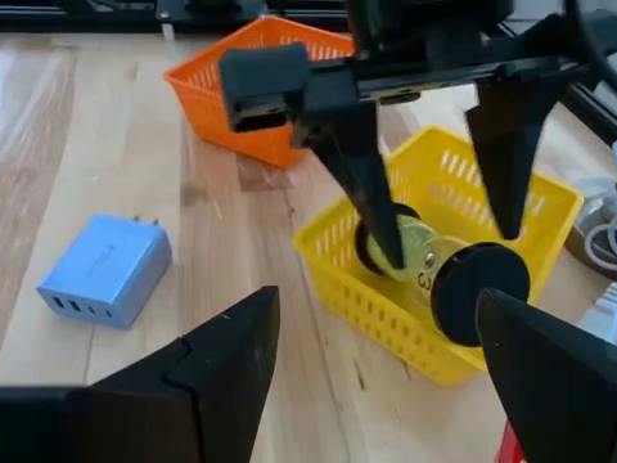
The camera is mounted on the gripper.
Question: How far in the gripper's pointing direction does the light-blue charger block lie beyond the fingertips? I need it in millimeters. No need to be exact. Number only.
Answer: 105

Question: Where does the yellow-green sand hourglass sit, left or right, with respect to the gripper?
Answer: right

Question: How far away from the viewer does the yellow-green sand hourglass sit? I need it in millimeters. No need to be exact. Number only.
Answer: 173

